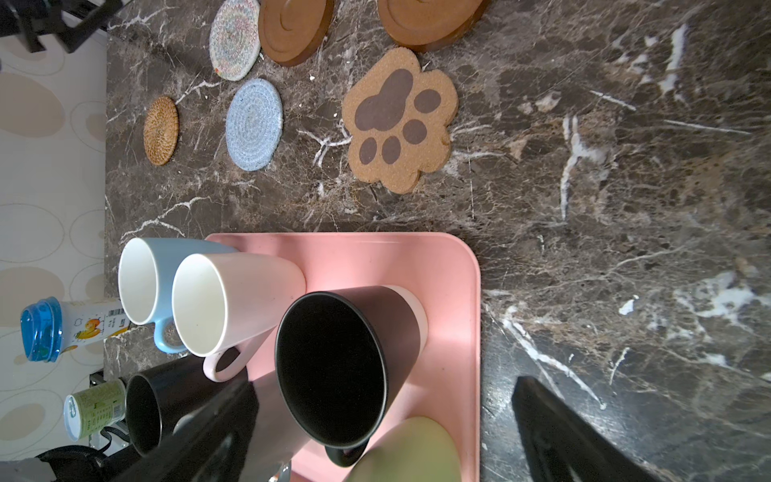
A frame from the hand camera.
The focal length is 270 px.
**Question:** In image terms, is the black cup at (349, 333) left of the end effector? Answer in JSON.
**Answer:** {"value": true}

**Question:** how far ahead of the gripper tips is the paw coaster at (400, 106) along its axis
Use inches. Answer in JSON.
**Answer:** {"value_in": 8.5}

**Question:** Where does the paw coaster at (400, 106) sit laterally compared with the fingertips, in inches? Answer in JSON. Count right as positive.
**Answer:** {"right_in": 0.7}

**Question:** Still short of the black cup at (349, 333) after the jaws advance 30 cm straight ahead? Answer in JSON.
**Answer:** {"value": false}

